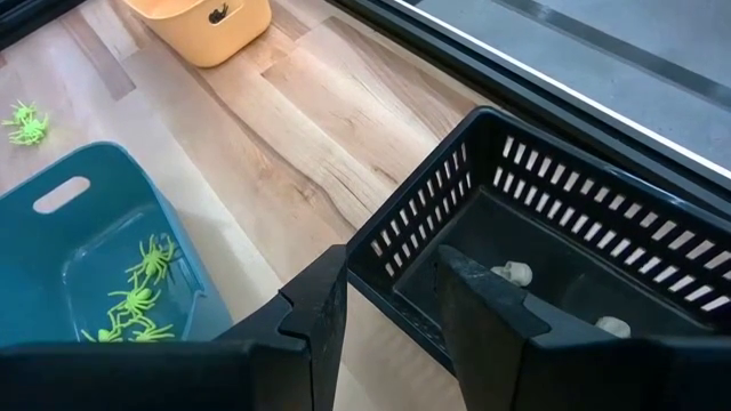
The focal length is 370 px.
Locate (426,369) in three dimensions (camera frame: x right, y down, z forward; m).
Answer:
(0.031, 0.083, 0.184)

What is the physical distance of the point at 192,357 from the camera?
35 mm

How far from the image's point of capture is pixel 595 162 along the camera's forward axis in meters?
0.162

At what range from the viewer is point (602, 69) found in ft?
4.171

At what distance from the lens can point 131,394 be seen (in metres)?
0.037

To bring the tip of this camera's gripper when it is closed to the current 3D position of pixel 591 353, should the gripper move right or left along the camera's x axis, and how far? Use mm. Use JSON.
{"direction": "right", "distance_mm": 18}

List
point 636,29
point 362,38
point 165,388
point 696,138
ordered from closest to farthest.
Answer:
1. point 165,388
2. point 362,38
3. point 696,138
4. point 636,29

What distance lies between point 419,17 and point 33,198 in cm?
28.6

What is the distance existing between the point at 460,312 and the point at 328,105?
0.225 m

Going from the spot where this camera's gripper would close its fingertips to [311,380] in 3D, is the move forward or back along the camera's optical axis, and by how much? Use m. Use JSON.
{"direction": "back", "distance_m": 0.048}

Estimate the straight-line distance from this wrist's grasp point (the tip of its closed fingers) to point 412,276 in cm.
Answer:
9.8

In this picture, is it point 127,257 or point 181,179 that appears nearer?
point 127,257

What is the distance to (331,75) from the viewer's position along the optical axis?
29.6 centimetres

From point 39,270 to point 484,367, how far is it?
278mm

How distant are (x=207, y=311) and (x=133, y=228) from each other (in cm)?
12.1

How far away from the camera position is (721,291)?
155 mm

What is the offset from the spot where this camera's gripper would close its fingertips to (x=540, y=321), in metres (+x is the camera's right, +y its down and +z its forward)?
(0.020, 0.002, -0.045)

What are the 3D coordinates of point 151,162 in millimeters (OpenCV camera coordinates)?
(-165, -31, 288)

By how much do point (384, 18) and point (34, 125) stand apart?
12.86 inches

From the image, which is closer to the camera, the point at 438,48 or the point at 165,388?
the point at 165,388

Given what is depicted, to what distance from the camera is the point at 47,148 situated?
0.318 meters

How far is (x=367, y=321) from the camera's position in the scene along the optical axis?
200 mm

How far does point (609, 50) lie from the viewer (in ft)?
4.284

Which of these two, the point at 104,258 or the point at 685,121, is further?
the point at 685,121

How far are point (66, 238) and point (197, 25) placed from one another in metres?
0.179

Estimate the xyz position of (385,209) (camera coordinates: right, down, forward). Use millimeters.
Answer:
(10, 3, 171)

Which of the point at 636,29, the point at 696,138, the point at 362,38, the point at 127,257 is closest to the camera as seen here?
the point at 127,257
